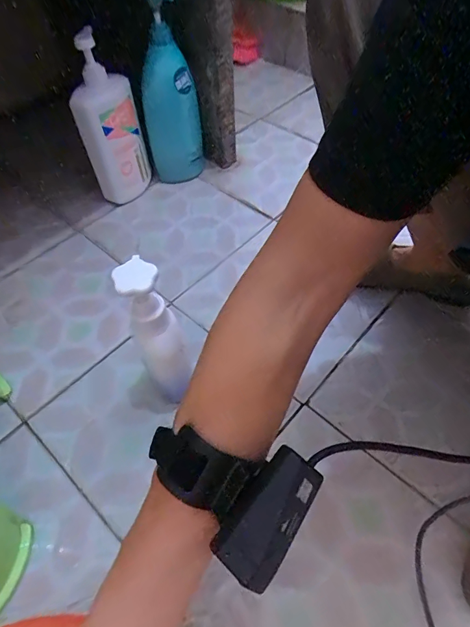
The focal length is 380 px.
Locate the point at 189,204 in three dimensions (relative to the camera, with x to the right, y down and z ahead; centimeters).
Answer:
(-8.1, -19.6, 69.3)

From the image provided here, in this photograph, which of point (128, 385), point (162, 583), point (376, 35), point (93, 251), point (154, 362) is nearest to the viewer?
point (162, 583)

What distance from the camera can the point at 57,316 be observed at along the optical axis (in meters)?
0.566

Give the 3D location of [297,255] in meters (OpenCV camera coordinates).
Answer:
(0.039, -0.036, 0.236)

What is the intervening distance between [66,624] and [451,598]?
34.5 centimetres

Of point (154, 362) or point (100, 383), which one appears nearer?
point (154, 362)

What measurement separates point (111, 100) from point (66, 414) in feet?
1.424

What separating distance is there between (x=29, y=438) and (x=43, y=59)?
0.437m

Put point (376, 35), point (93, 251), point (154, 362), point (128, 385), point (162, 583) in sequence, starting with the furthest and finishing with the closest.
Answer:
point (93, 251) > point (128, 385) > point (154, 362) > point (376, 35) > point (162, 583)

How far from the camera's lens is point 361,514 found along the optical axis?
0.416 m

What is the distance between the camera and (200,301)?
1.925 feet

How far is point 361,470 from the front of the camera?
1.427ft

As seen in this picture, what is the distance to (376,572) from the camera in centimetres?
38.3

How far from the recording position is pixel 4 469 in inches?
17.63

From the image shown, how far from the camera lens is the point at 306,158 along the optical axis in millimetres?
751

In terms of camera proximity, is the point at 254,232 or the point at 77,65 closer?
the point at 77,65

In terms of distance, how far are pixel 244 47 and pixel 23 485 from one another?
874 mm

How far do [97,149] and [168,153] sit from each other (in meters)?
0.124

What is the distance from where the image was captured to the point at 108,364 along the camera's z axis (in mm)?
519

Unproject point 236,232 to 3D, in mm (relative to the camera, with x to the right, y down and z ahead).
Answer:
(3, -138, 656)

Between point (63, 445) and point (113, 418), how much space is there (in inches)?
2.54

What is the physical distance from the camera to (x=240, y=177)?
2.394 feet

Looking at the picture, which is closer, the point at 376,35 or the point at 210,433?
the point at 210,433
